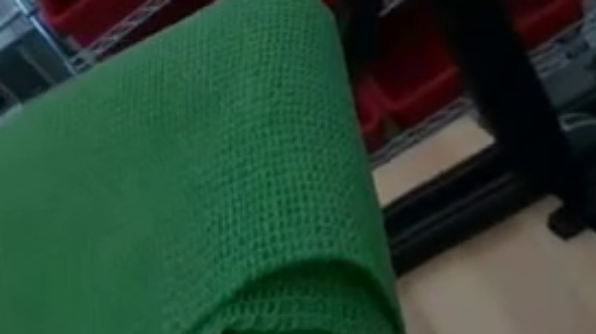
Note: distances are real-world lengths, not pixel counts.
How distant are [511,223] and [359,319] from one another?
1.500ft

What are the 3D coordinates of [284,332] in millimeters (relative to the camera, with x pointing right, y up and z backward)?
(-2, -23, -97)

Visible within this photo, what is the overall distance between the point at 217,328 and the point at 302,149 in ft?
0.115

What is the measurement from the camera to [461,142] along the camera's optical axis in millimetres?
659

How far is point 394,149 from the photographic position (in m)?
1.917

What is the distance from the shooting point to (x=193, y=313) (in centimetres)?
10.5

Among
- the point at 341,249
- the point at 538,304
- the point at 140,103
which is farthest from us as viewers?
the point at 538,304

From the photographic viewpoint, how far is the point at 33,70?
118.20 inches

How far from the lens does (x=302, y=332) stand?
0.098 m

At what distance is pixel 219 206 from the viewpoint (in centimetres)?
11.6

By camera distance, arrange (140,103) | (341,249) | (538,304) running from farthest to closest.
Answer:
(538,304), (140,103), (341,249)

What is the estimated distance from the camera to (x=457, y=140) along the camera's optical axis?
0.669 meters

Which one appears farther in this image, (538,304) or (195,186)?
(538,304)

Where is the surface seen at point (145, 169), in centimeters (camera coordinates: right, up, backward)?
(-3.0, 0.0, -13.4)

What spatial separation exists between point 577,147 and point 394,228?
14.4 centimetres

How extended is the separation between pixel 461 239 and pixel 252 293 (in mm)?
466

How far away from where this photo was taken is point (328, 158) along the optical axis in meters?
0.121

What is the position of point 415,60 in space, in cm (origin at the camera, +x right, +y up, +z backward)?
(28.9, 26.6, -191.2)

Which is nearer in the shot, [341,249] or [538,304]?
[341,249]

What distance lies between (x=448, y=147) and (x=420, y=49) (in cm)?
128.1

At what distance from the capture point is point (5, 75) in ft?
9.867

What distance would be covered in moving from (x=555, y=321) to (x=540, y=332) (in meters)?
0.011
